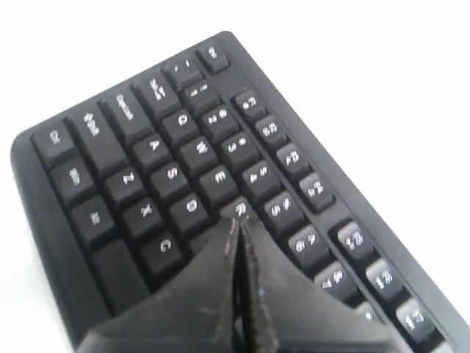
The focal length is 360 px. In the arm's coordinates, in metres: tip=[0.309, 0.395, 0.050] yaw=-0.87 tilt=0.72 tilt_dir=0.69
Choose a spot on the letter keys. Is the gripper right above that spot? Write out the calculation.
Letter keys: at (170, 176)
Going straight down, the gripper lands at: (234, 276)
Error right in the image ≈ -0.031 m
Error up in the image ≈ 0.045 m
Image right, in the arm's axes = (cos(yaw), sin(yaw)) = (cos(-0.87), sin(-0.87)) = (0.645, -0.764)
Image up, in the arm's axes = (-sin(yaw), cos(yaw)) = (0.764, 0.645)
Move = error right × image right + error up × image up = -0.031 × (0.645, -0.764) + 0.045 × (0.764, 0.645) = (0.014, 0.053) m
New position = tip + move = (0.309, 0.395) + (0.014, 0.053) = (0.323, 0.448) m
Distance to move = √(0.014² + 0.053²) = 0.055 m
Lined up (within 0.02 m)? 0.055 ≥ 0.02, so no
